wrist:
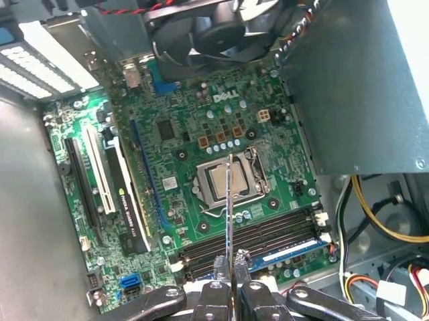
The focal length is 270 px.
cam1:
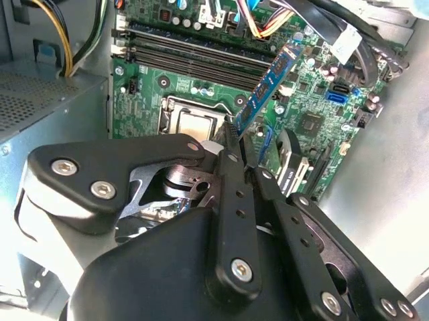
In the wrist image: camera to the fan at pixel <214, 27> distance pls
The depth is 0.166 metres.
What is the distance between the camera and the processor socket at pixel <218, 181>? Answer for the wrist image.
Approximately 0.269 metres.
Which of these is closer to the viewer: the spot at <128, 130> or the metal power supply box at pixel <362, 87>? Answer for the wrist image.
Looks like the metal power supply box at pixel <362, 87>.
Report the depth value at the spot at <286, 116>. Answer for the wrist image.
Around 0.273 metres.
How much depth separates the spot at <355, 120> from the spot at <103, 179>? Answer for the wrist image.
About 0.049 metres.
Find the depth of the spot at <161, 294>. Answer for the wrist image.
Close to 0.095 metres.
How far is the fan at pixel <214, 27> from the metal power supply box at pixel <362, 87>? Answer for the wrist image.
approx 0.109 metres
